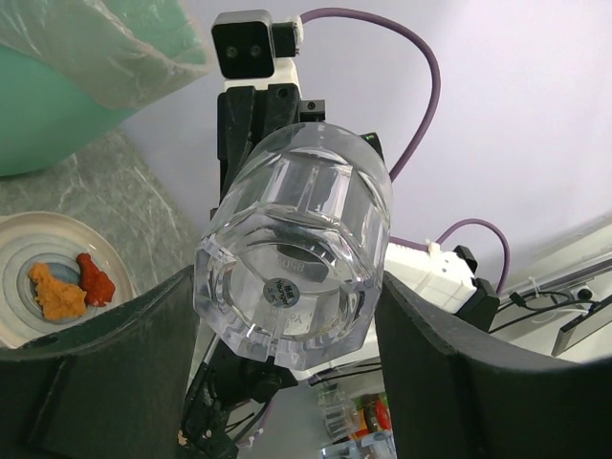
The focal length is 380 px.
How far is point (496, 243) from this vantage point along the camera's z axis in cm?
78.9

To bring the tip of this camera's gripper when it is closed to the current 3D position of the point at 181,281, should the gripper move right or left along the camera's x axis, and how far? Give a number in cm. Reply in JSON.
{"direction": "left", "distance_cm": 3.5}

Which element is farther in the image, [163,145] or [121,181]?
[163,145]

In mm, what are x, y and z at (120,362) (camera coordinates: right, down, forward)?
(-38, 27, 77)

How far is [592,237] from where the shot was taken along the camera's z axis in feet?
2.498

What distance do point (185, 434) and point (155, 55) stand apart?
0.459 metres

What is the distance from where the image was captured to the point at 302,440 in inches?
29.84

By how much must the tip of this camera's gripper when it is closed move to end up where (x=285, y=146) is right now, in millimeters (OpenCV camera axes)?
(-2, -54, 11)

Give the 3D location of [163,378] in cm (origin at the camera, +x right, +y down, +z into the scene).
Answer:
(-3.8, 4.0, 10.1)

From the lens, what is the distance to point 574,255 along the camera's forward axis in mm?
772

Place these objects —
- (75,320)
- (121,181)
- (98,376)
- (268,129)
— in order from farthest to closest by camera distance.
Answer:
(121,181)
(75,320)
(268,129)
(98,376)

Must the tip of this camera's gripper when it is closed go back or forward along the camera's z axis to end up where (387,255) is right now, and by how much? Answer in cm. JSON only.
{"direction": "forward", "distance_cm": 26.2}

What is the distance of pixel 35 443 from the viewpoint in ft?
0.191

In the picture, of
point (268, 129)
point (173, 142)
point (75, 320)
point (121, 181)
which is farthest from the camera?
point (173, 142)

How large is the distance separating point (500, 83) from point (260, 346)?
0.686 meters

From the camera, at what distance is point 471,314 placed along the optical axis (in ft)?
1.451

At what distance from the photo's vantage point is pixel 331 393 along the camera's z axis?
2.833 ft

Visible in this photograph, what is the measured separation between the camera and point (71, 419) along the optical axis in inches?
2.48

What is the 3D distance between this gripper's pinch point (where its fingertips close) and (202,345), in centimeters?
52.9

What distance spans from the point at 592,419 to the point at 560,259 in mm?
901

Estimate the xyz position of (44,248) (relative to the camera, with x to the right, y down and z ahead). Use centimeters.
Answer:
(-30.2, 1.9, 43.0)

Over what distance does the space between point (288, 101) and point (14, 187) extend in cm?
38.8

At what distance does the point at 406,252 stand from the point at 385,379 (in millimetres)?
321

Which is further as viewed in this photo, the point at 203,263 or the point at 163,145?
the point at 163,145

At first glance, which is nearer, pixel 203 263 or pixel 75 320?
pixel 203 263

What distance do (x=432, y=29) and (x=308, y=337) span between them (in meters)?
0.646

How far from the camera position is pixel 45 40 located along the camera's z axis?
0.944ft
